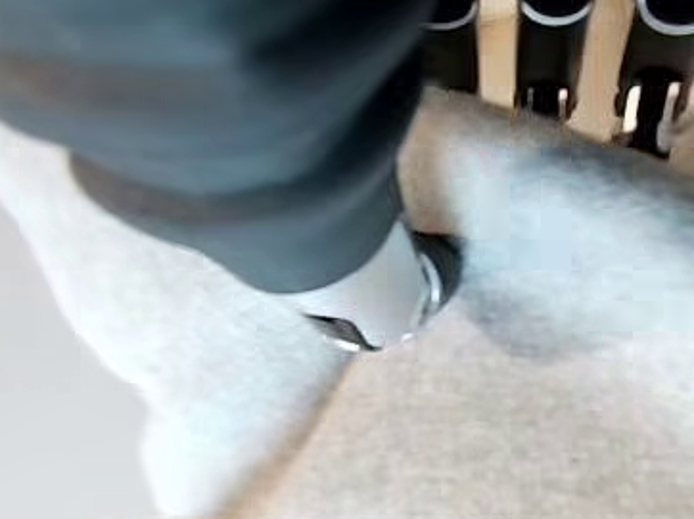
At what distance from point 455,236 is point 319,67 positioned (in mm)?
61

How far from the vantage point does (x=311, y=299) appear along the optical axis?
0.094 m

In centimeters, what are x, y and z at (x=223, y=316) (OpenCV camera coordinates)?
(-2.3, 1.1, 11.9)

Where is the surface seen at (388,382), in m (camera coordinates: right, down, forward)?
(0.008, 0.023, 0.114)

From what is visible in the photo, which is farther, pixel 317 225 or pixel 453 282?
pixel 453 282

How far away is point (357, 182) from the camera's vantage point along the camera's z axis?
7.2 cm

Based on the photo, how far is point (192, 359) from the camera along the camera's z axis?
0.122 metres

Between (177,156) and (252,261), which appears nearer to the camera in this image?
(177,156)

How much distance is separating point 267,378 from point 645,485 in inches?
2.84

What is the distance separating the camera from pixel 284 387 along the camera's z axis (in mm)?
118

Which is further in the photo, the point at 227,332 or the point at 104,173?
the point at 227,332

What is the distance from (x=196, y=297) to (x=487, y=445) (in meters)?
0.062

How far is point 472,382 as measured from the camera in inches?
4.27

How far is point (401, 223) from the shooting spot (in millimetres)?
94

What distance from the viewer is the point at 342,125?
65 millimetres

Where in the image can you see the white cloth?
(658, 451)

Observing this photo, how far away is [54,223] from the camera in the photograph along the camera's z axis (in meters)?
0.125
